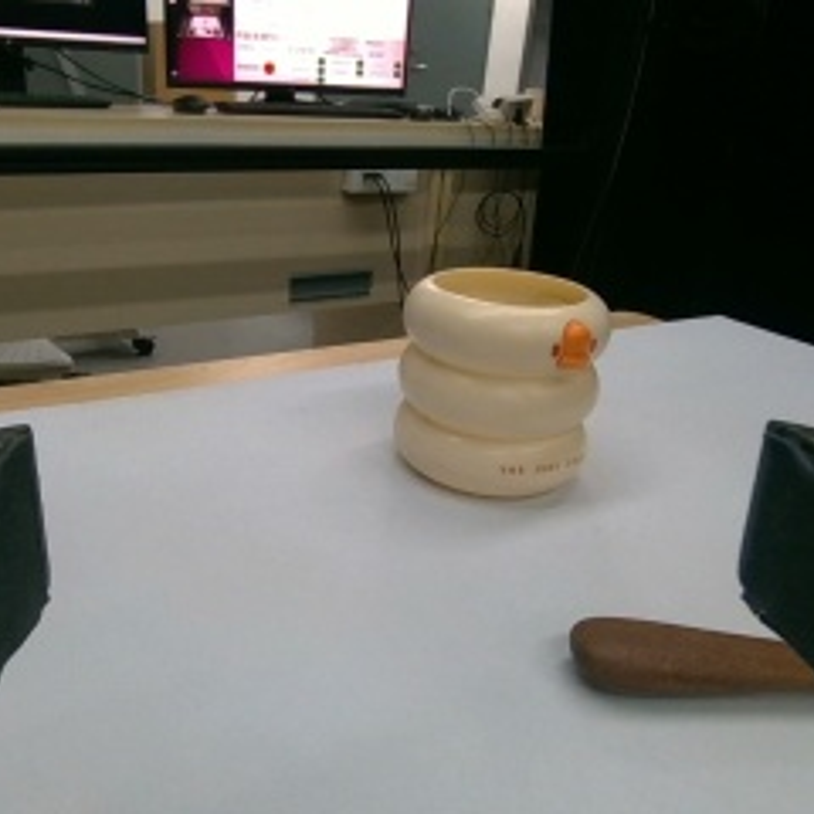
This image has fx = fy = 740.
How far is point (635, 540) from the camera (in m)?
0.338
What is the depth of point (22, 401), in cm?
49.6
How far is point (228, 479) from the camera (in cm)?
37.6
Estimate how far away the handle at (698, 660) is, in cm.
24.3
